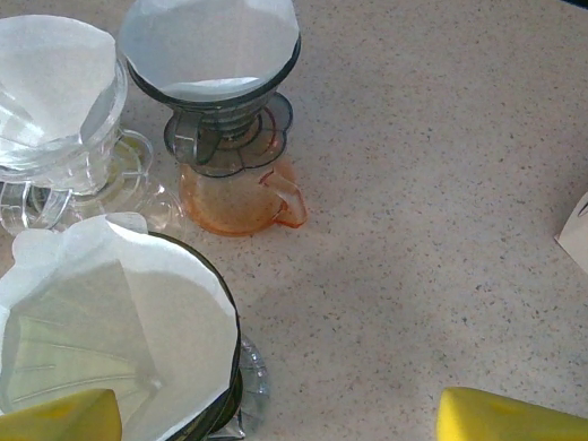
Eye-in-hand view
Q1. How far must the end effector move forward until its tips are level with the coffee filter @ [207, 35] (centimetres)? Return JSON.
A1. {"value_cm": 22.7}

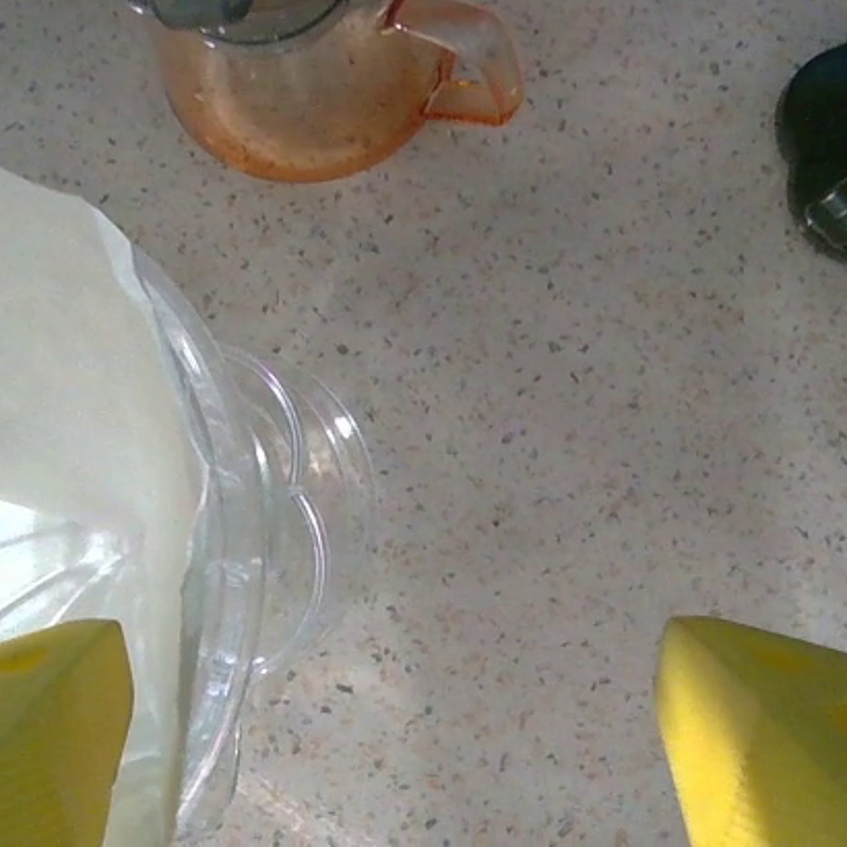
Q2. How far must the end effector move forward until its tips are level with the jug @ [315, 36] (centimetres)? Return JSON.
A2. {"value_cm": 14.5}

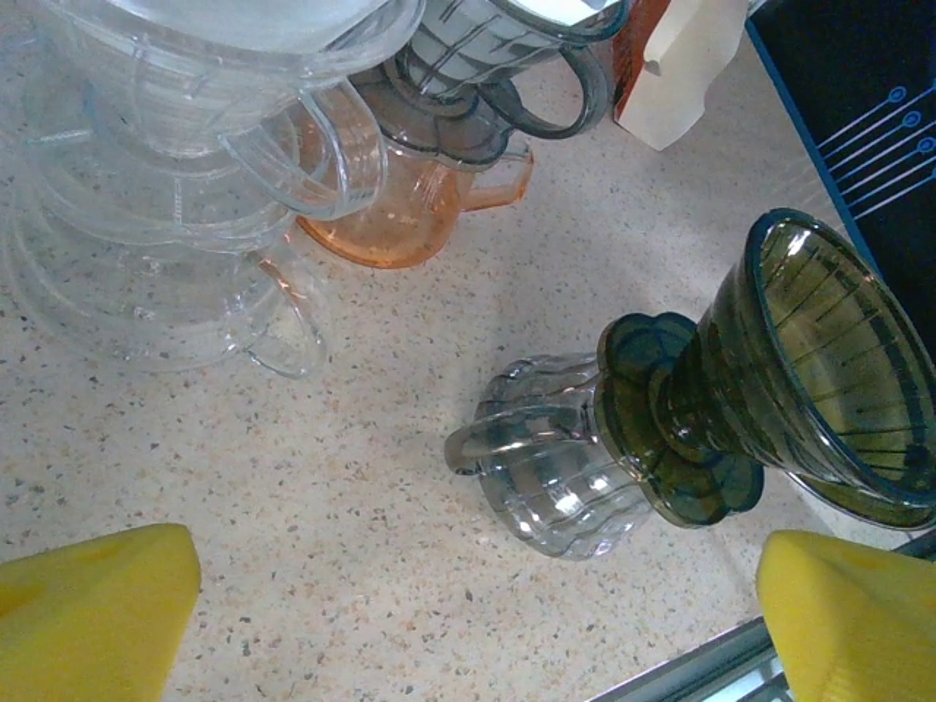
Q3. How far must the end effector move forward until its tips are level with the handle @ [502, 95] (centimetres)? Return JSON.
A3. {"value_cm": 18.3}

